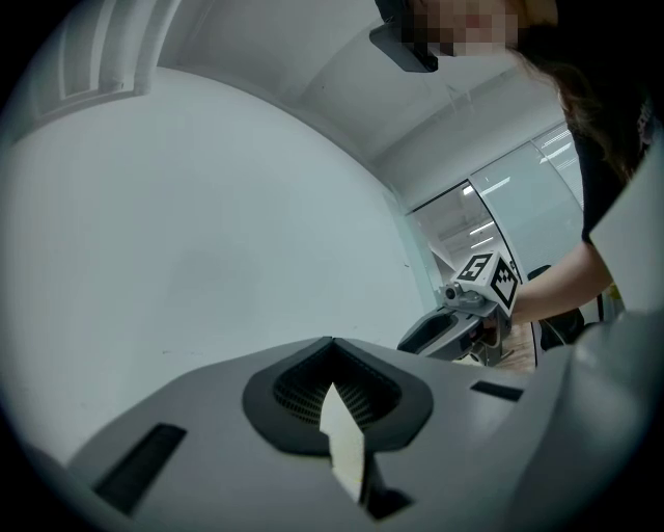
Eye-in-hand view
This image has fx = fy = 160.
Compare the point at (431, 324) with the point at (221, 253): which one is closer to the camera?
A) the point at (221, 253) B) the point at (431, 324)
B
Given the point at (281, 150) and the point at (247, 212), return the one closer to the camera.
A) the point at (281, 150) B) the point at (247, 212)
B
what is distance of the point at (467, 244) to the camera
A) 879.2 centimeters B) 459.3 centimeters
B
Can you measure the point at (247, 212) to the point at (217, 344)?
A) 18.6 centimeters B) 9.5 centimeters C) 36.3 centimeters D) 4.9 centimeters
C
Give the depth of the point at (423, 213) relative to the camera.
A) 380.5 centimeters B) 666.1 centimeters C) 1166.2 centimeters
A
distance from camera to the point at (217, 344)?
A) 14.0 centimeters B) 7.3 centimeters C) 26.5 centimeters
C
